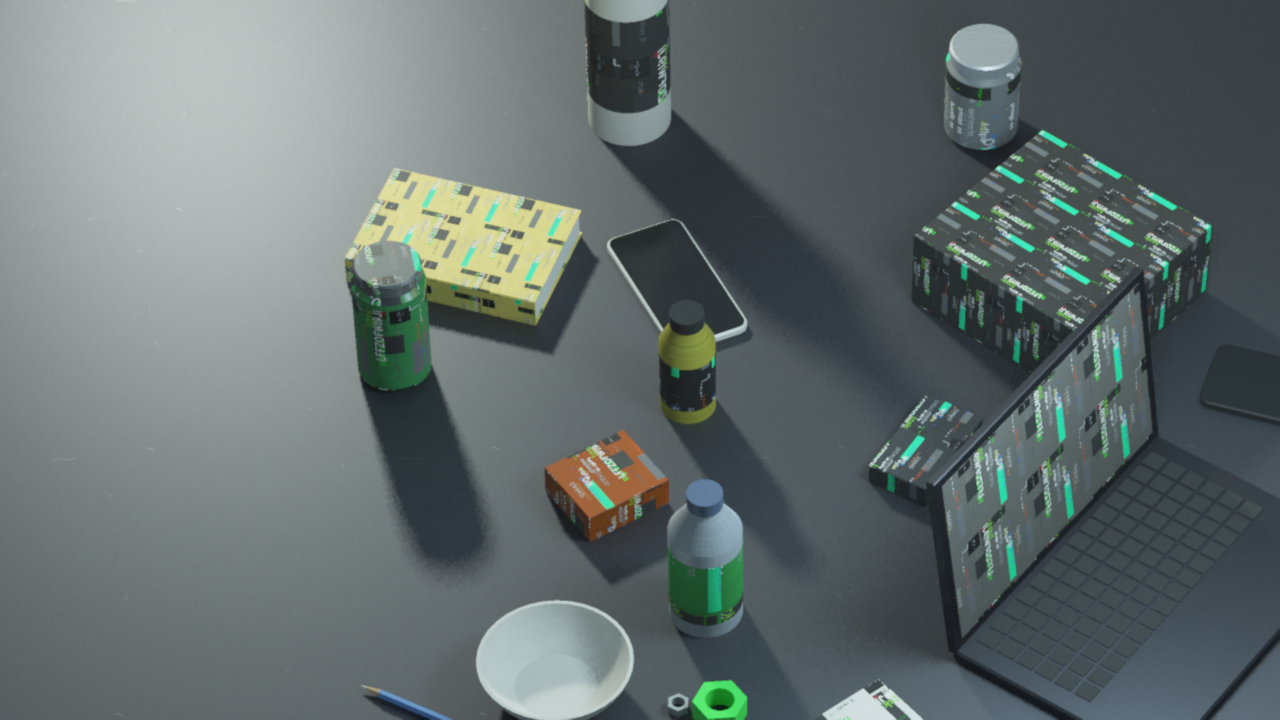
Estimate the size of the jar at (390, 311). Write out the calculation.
True span ≈ 13.6 cm
Edge pixels: (384, 241), (397, 390)
Span in pixels = √((397 − 384)² + (390 − 241)²) = 150 px
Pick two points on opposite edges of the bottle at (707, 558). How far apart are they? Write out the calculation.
True span ≈ 6.0 cm
Edge pixels: (668, 558), (742, 558)
Span in pixels = 742 − 668 = 74 px
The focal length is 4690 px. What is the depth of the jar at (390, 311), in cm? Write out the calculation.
Depth = focal length × true span / span in pixels = 4690 × 13.6 / 150 = 425.2 cm
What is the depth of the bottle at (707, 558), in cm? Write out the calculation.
Depth = focal length × true span / span in pixels = 4690 × 6.0 / 74 = 380.3 cm
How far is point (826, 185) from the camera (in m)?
4.241
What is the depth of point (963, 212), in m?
4.095
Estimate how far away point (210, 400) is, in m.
4.066
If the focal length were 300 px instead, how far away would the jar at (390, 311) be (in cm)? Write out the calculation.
Depth = focal length × true span / span in pixels = 300 × 13.6 / 150 = 27.2 cm
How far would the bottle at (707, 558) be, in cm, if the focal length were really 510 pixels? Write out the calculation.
Depth = focal length × true span / span in pixels = 510 × 6.0 / 74 = 41.4 cm
